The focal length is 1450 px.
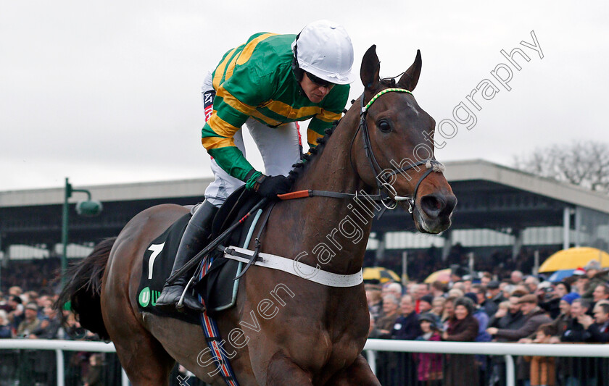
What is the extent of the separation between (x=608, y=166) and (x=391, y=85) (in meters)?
59.2

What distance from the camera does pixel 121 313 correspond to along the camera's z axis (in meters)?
9.87

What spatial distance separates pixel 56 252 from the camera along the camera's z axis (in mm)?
62250

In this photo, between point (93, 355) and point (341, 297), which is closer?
point (341, 297)

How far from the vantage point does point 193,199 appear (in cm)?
4597

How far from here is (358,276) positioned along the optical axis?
7.20 meters

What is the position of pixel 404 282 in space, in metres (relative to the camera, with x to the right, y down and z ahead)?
(2.26, 2.02, 32.97)

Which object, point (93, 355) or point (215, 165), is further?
point (93, 355)

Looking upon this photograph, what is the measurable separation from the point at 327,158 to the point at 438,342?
3633 millimetres

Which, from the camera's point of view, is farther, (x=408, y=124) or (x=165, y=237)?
(x=165, y=237)

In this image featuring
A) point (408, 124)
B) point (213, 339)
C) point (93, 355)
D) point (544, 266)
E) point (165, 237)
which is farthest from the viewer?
point (544, 266)

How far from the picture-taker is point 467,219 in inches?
1844

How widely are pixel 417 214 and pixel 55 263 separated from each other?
5432 cm

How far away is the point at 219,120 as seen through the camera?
7.66 meters

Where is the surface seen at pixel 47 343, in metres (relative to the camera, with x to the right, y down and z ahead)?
(-2.41, 1.42, 13.66)

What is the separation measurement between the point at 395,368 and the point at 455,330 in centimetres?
259

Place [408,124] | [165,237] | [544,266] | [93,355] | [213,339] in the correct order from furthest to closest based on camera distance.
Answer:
1. [544,266]
2. [93,355]
3. [165,237]
4. [213,339]
5. [408,124]

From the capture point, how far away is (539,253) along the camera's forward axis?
43.7 meters

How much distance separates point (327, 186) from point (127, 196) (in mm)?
39035

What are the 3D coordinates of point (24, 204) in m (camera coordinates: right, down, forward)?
(-9.40, 0.39, 48.81)

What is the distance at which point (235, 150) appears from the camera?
7594mm

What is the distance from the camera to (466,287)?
16.8 meters

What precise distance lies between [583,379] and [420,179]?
13.8ft
